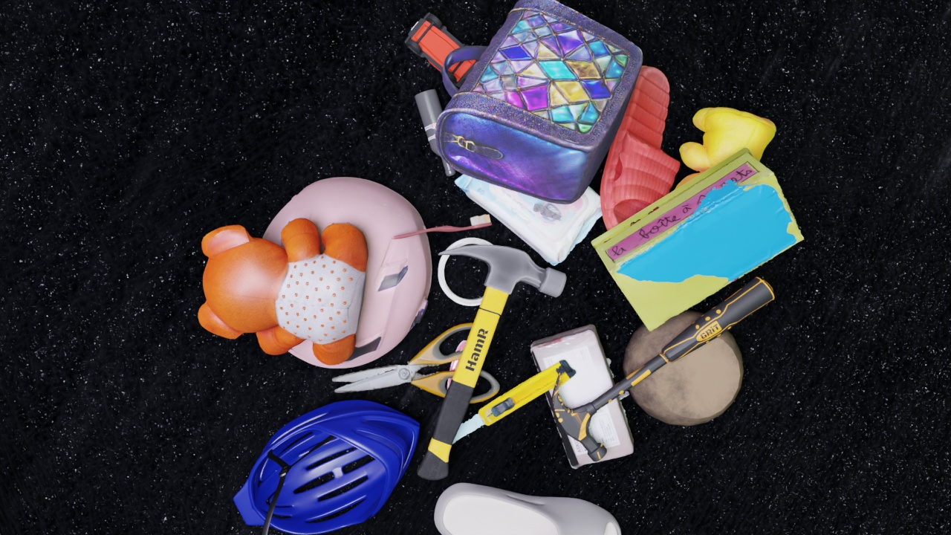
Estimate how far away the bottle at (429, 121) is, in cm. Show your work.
Opposite edges: (424, 90), (449, 176)
Physical size across the view ≈ 11.9 cm
Size in the image = √((449 - 424)² + (176 - 90)²) = 90 px
Focal length ≈ 680 px
Distance from the camera = focal length · physical size / size in the image = 680 · 11.9 / 90 = 89.9 cm
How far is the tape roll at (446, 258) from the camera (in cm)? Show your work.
Opposite edges: (464, 237), (464, 306)
Physical size across the view ≈ 9.4 cm
Size in the image = 306 - 237 = 69 px
Distance from the camera = focal length · physical size / size in the image = 680 · 9.4 / 69 = 92.6 cm
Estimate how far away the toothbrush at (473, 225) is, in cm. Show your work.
Opposite edges: (394, 239), (491, 219)
Physical size across the view ≈ 12.4 cm
Size in the image = √((491 - 394)² + (239 - 219)²) = 99 px
Distance from the camera = focal length · physical size / size in the image = 680 · 12.4 / 99 = 85.2 cm
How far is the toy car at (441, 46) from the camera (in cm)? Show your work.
Opposite edges: (413, 26), (470, 68)
Physical size across the view ≈ 9.3 cm
Size in the image = √((470 - 413)² + (68 - 26)²) = 71 px
Distance from the camera = focal length · physical size / size in the image = 680 · 9.3 / 71 = 89.1 cm
